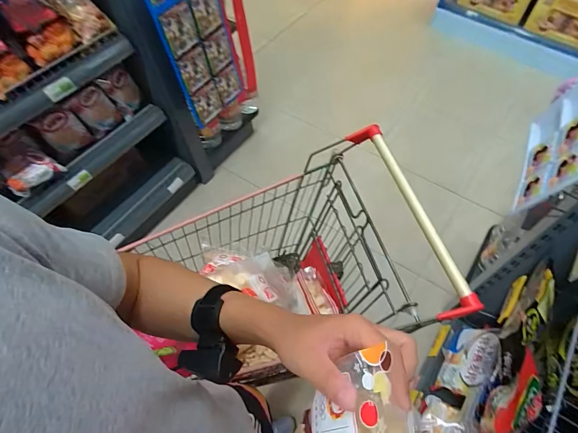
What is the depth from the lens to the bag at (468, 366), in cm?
118.5
